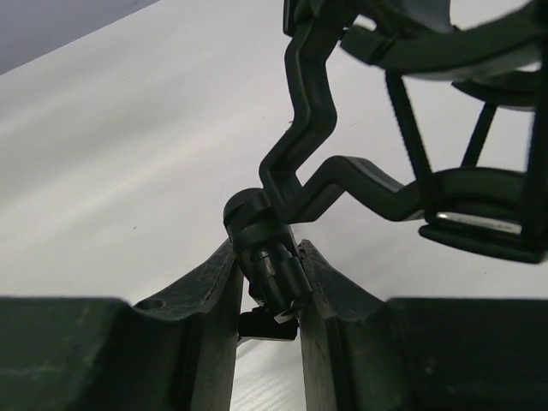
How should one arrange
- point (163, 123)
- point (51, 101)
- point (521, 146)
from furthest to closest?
point (51, 101), point (163, 123), point (521, 146)

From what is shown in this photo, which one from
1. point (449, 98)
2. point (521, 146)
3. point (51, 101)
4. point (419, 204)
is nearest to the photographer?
point (419, 204)

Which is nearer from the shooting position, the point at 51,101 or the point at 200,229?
the point at 200,229

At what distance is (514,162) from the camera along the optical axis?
295 millimetres

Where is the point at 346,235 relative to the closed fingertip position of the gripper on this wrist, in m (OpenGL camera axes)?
(0.064, -0.008, -0.139)

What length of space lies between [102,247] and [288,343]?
19.8 cm

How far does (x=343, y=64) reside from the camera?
0.37m

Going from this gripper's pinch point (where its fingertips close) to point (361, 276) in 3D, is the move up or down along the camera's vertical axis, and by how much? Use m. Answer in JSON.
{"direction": "down", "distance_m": 0.040}

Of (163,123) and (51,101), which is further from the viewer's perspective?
(51,101)

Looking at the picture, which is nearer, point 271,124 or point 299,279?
point 299,279

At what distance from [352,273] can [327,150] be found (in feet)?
0.41

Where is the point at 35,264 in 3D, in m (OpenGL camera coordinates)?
(-0.232, -0.057, -0.322)

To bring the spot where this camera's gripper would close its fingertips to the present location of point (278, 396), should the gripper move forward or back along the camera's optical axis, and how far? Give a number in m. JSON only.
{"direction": "forward", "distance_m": 0.094}

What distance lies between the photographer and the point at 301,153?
0.309 feet

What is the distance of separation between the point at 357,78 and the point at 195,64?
0.642ft

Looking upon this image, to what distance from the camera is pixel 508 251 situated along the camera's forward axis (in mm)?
57

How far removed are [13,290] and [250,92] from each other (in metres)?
0.31

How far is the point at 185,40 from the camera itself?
16.98 inches

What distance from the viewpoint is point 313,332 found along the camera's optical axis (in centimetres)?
7.7

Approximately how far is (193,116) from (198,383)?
0.34 meters

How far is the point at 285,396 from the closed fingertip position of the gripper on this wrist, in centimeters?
15.4

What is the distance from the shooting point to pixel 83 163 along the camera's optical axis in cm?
36.7

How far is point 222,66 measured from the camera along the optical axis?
401mm

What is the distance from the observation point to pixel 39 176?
0.37m

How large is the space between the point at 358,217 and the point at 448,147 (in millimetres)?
111

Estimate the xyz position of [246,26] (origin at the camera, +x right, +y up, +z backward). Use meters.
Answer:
(-0.037, 0.229, -0.427)

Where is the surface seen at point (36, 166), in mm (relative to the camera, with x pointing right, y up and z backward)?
(-271, 44, -376)
